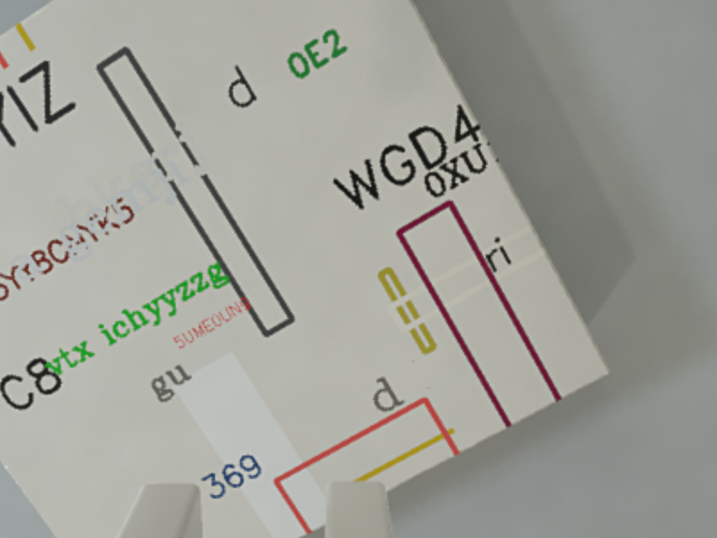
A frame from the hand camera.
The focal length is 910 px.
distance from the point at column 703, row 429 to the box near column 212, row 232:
15.4 centimetres
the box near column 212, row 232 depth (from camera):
22.0 centimetres
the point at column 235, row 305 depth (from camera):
22.4 centimetres
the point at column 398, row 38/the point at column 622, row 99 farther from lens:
The point at column 622, row 99
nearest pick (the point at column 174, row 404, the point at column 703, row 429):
The point at column 174, row 404
